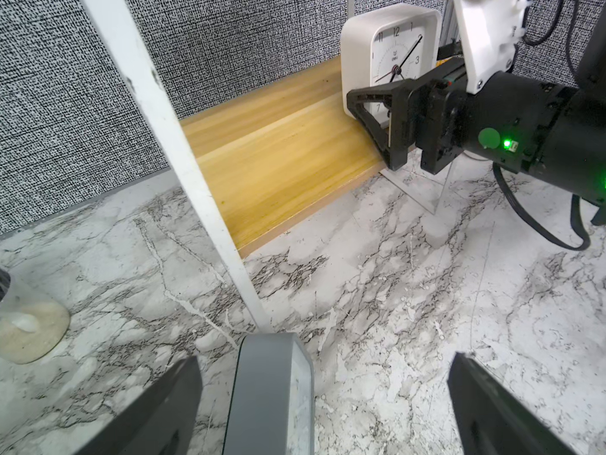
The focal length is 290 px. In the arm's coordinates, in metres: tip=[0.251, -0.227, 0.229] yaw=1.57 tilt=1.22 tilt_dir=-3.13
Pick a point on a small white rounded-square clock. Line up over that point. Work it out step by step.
Small white rounded-square clock: pixel (389, 44)
Spot straight below the gripper: (331, 449)
Error right in the picture ≈ 0.059 m
Error up in the picture ≈ 0.232 m
Picture right, in the arm's axes = (cos(yaw), sin(yaw)) = (cos(1.57), sin(1.57)) = (0.001, 1.000)
Picture up, in the arm's axes = (-sin(yaw), cos(yaw)) = (-1.000, 0.001)
Move = error right × picture right + error up × picture up = 0.059 × (0.001, 1.000) + 0.232 × (-1.000, 0.001) = (-0.232, 0.059) m
New position = tip + move = (0.251, -0.227) + (-0.232, 0.059) = (0.019, -0.168) m
Distance to move = √((-0.232)² + 0.059²) = 0.239 m
Already lined up (within 0.02 m)? 0.239 ≥ 0.02, so no
